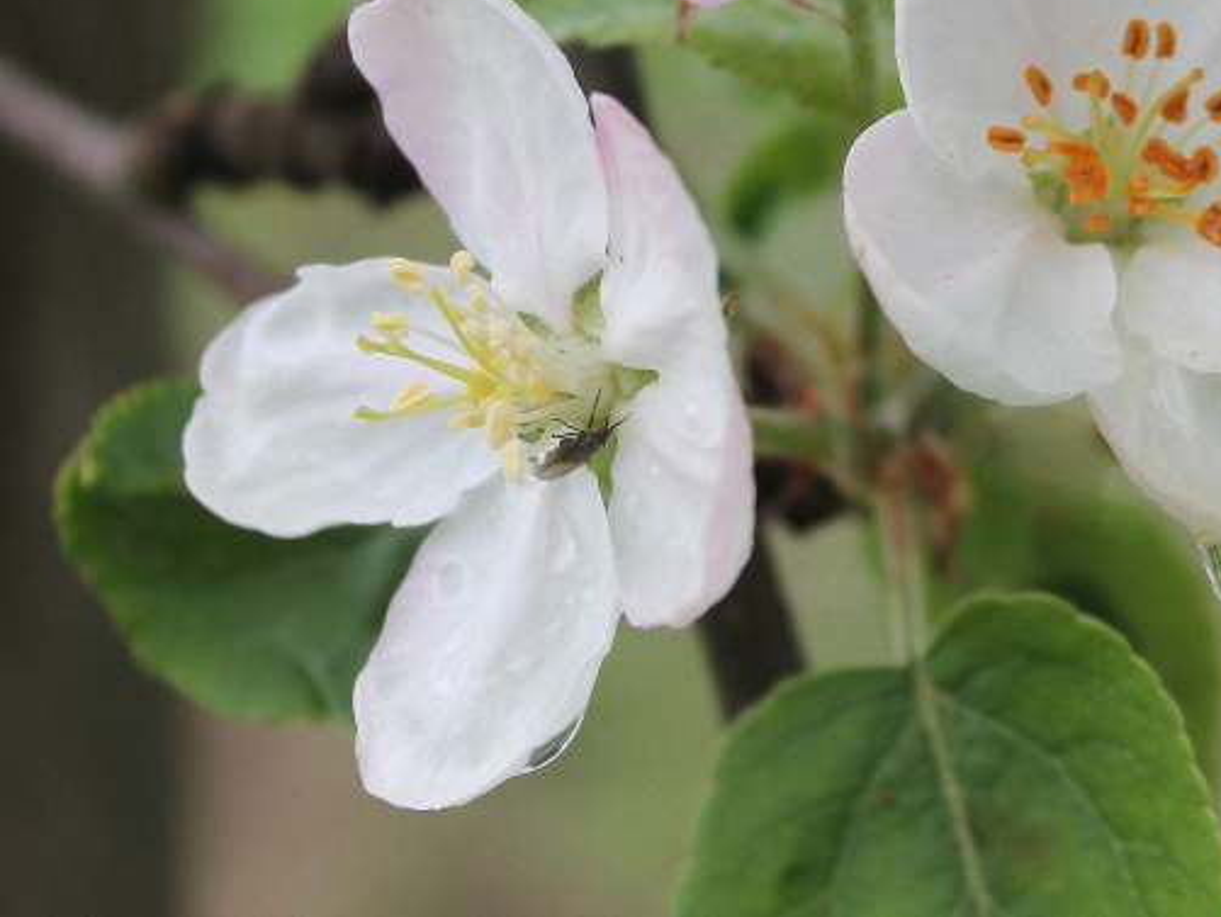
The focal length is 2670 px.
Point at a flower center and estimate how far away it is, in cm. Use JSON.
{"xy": [502, 373], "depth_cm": 13.6}
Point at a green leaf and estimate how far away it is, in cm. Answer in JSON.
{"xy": [222, 572], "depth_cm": 15.7}
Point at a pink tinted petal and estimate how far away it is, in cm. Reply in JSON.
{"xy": [487, 127], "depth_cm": 13.0}
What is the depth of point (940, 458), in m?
0.156
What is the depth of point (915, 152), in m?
0.128
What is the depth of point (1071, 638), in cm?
13.6
